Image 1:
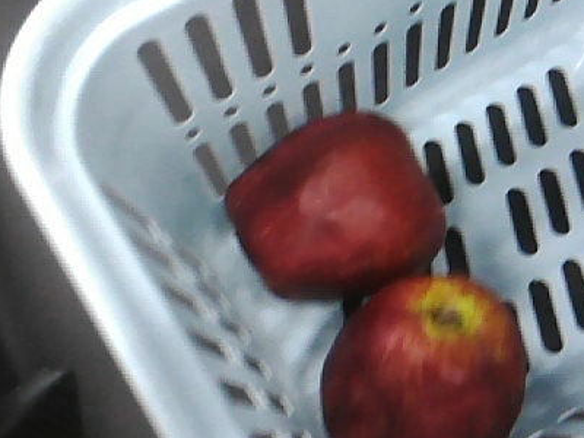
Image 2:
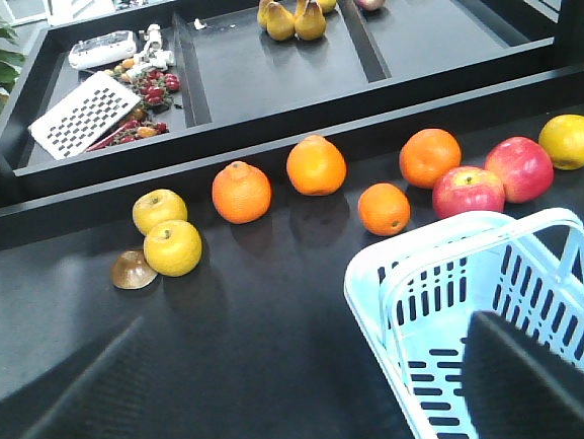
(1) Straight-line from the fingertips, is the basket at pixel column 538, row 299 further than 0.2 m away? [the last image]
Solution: Yes.
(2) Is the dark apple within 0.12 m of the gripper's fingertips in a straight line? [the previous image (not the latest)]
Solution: No.
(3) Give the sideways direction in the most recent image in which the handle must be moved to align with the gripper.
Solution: left
